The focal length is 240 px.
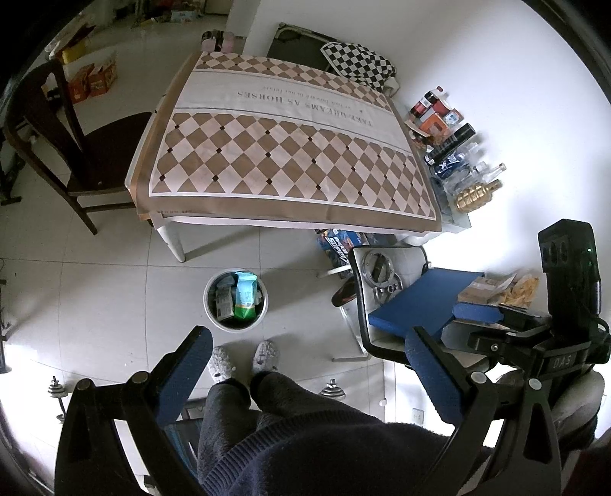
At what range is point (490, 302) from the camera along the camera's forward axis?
53.7 cm

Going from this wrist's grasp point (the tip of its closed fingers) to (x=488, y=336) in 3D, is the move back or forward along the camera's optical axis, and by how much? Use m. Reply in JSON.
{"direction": "back", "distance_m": 0.020}

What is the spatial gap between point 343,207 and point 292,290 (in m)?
0.751

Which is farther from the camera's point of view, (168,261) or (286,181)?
(168,261)

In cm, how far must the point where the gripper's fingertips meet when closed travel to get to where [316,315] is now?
116.5

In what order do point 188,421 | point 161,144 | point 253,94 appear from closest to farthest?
1. point 161,144
2. point 253,94
3. point 188,421

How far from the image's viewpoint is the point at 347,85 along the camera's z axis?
80.1cm

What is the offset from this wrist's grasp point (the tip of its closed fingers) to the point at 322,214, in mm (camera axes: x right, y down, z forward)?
(35, -145, 447)

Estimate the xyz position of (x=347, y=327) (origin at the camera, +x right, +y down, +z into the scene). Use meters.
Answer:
(0.228, 0.395, 1.309)

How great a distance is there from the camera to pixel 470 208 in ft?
2.566

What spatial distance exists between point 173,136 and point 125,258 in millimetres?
835

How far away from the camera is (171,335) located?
947mm

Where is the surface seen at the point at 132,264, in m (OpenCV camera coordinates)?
(-0.891, 0.027, 0.952)

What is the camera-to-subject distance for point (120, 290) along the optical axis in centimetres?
89.2

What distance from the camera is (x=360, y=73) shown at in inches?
44.39

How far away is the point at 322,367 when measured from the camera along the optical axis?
46.65 inches

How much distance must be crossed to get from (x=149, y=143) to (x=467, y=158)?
106.7 centimetres

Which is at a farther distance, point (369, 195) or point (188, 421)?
point (188, 421)

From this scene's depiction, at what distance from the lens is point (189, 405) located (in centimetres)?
84.9

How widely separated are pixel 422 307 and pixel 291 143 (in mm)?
685

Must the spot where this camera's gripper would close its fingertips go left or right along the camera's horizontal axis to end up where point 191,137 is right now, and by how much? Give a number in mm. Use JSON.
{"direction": "left", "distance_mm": 286}

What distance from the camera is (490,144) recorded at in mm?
695

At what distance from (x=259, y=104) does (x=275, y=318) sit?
967 millimetres

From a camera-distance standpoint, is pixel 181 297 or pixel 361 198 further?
pixel 181 297

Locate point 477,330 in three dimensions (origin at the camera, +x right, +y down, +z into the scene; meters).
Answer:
(0.108, 0.046, 0.117)

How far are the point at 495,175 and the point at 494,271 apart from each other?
39.6 cm

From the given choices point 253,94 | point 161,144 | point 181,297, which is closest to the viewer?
point 161,144
